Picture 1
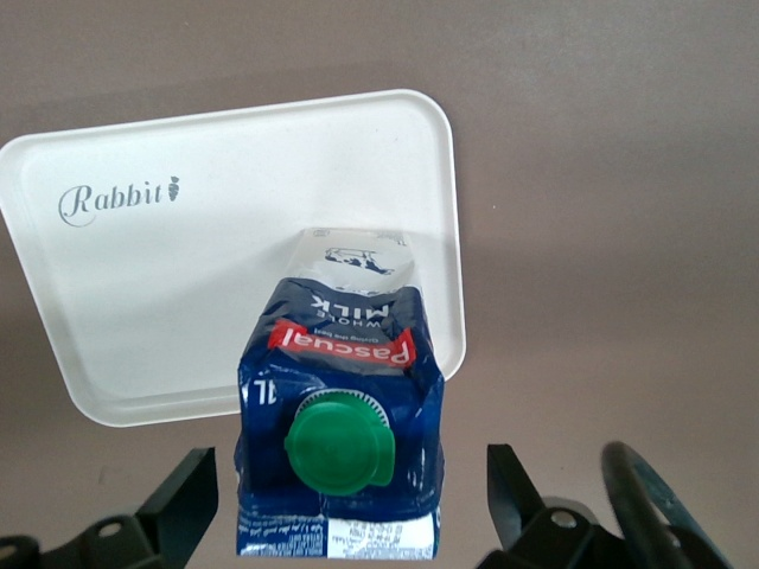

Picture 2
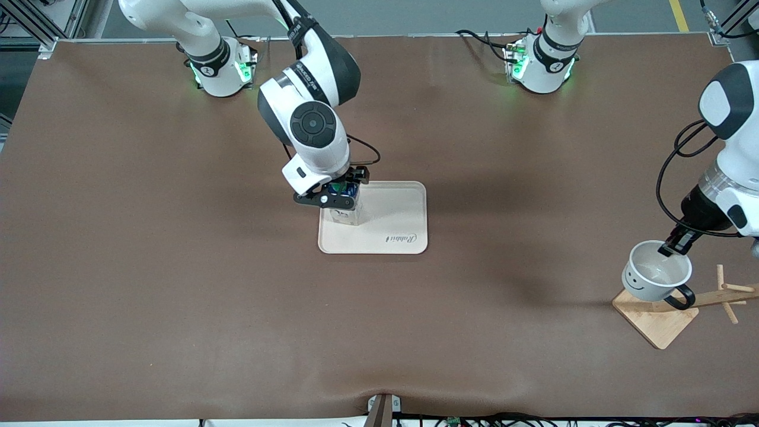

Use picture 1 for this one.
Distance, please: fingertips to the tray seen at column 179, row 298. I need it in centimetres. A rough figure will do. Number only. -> 23
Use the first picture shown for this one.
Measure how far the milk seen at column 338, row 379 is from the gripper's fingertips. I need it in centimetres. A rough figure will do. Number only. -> 3
